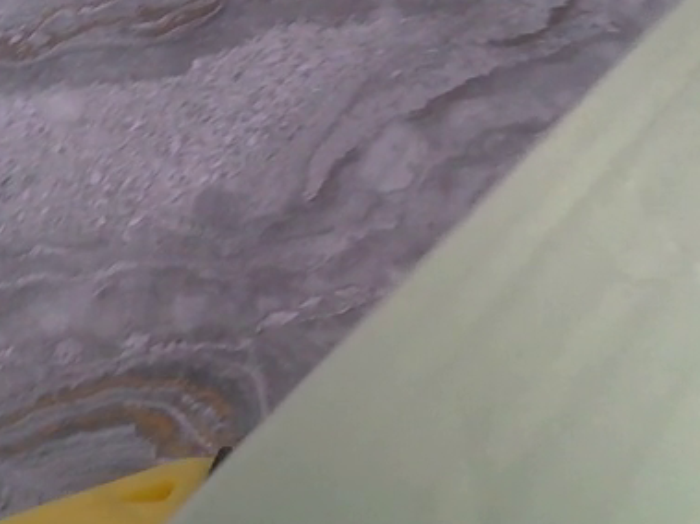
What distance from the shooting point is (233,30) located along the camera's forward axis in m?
0.216

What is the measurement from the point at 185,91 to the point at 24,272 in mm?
68

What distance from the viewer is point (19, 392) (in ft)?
0.517

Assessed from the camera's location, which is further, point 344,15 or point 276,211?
point 344,15

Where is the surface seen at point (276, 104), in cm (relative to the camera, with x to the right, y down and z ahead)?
(-2.1, -4.5, 20.3)

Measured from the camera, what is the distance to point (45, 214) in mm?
180

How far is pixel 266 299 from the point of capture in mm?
173

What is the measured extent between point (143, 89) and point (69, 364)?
8.3cm

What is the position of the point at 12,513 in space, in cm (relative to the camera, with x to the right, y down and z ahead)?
(-6.9, 5.1, 14.6)

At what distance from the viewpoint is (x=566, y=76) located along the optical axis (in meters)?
0.217

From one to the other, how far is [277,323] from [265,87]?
74mm

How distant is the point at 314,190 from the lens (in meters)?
0.190

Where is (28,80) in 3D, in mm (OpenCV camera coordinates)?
(-92, -52, 200)

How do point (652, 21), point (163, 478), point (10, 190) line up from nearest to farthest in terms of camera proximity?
point (163, 478)
point (10, 190)
point (652, 21)

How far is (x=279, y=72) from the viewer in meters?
0.208

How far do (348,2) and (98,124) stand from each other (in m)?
0.087

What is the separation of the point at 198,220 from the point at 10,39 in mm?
87

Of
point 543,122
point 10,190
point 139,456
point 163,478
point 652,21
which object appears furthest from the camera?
point 652,21

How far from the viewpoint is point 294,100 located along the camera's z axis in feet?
0.668

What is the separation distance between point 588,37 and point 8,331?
18.6 cm

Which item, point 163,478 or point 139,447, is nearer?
point 163,478

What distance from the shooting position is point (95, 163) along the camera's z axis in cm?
18.8

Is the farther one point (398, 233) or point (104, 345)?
point (398, 233)
